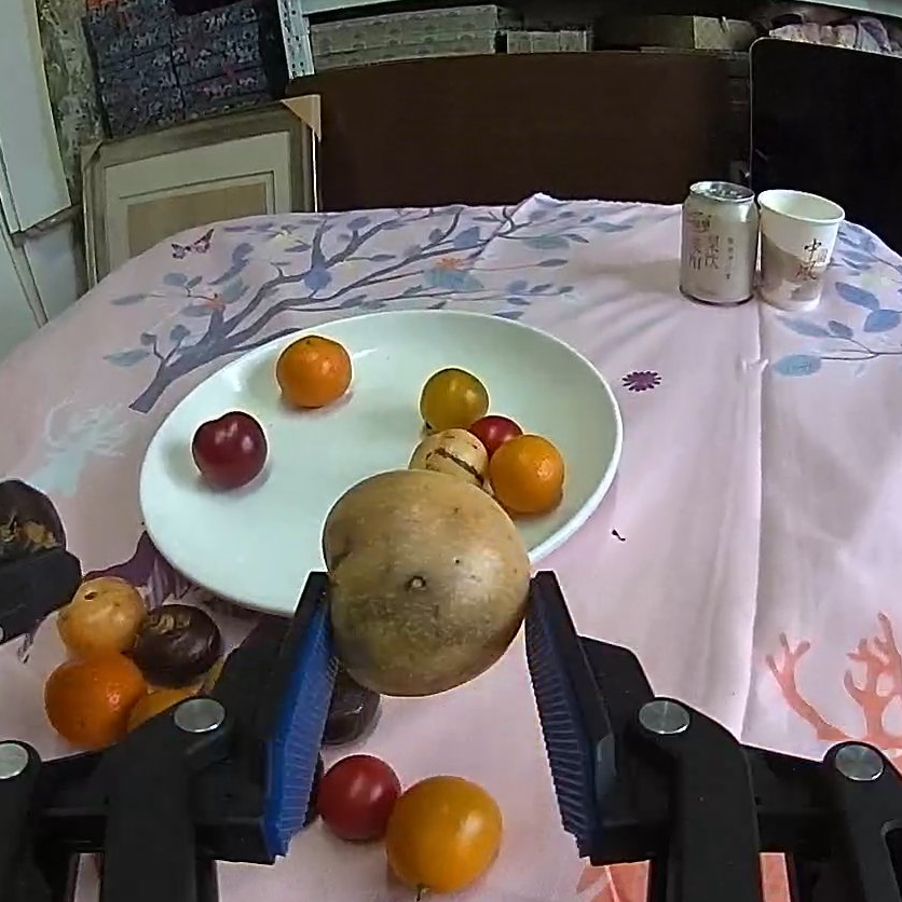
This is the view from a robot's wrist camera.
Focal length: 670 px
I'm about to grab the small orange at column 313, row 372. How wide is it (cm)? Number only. 4.6
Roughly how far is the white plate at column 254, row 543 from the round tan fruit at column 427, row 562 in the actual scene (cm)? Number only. 23.8
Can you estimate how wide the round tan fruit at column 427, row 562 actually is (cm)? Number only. 3.5
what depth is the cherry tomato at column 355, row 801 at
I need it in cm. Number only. 19.4
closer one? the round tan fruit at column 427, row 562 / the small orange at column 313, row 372 round tan fruit
